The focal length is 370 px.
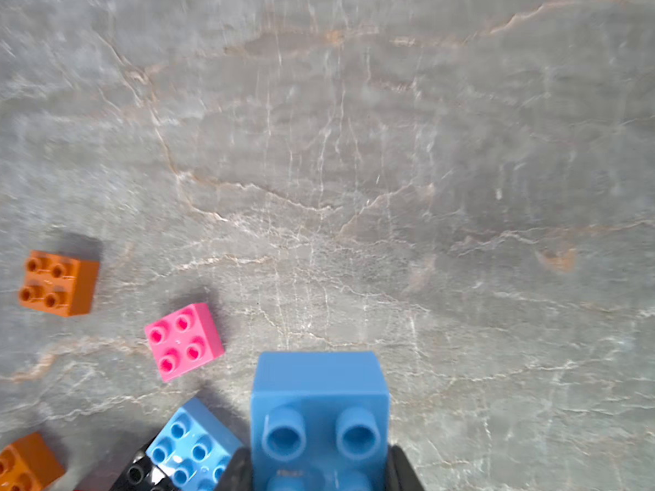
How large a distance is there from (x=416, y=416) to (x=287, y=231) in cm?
12.5

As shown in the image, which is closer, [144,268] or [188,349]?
[188,349]

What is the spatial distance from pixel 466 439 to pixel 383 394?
158 mm

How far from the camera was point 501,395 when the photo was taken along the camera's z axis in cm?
20.8

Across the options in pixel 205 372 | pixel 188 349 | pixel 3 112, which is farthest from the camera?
pixel 3 112

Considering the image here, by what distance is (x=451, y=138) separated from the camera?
0.731 ft

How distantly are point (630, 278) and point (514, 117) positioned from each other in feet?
0.34

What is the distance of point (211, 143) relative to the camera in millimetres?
231

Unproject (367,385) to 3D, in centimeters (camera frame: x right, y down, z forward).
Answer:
(0.9, 3.0, 8.4)

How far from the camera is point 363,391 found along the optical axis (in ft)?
0.27

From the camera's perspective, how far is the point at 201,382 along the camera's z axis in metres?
0.22

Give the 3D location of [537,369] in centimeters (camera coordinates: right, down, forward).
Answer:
(11.6, 6.5, 20.8)

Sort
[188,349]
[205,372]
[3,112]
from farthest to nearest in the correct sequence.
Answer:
[3,112] → [205,372] → [188,349]

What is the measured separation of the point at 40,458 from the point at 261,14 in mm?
288

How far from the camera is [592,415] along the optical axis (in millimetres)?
205

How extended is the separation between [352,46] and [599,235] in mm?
175

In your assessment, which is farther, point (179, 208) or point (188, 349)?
point (179, 208)

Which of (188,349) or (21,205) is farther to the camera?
(21,205)

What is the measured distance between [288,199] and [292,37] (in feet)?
0.31

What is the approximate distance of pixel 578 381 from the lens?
207 mm

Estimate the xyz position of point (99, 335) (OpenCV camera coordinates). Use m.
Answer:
(-0.143, 0.053, 0.224)

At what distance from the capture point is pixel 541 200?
0.22 metres

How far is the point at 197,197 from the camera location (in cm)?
22.8
